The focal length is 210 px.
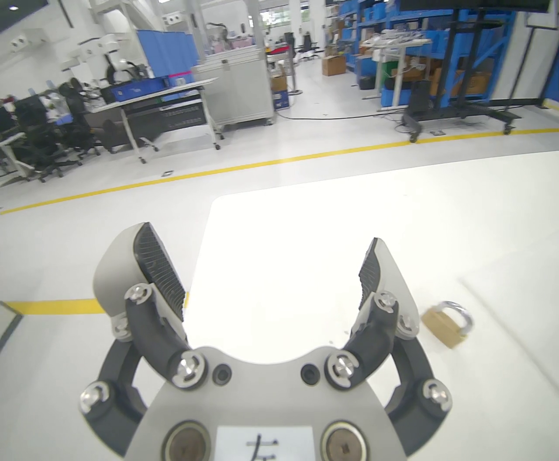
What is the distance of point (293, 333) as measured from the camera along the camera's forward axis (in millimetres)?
271

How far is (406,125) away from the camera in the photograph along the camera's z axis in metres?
2.233

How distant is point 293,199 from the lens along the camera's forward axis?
1.515 feet

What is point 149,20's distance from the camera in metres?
3.526

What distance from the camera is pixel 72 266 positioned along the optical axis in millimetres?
1429

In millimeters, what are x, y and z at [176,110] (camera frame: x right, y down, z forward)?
(-1116, -1415, 2387)

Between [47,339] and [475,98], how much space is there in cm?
436.1

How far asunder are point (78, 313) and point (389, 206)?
62.18 inches

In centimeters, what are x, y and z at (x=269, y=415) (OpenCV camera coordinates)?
(0.0, 4.7, 5.1)

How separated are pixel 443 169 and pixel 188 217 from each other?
1.559 meters

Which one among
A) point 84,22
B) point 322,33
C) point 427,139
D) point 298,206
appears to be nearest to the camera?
point 298,206

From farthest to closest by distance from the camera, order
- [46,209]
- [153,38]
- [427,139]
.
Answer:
[153,38] → [46,209] → [427,139]

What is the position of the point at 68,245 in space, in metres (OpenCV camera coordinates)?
(-1.648, 0.118, 1.606)

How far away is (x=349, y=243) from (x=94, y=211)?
241.0 centimetres

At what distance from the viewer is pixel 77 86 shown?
8.622ft

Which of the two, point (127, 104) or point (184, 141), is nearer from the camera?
point (127, 104)

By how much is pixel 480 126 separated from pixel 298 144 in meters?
1.890

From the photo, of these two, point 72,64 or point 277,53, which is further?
point 277,53

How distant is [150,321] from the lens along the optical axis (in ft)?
0.235

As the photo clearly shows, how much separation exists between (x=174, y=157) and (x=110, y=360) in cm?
291.3

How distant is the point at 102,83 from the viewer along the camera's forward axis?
8.833ft

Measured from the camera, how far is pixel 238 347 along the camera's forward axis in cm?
27.0

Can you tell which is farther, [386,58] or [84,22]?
[84,22]
